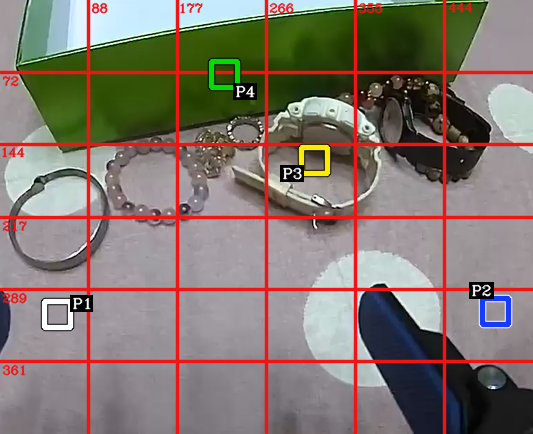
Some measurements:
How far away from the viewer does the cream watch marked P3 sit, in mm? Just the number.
243
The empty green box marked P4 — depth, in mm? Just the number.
213
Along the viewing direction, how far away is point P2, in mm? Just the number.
208
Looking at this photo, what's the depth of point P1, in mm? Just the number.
190
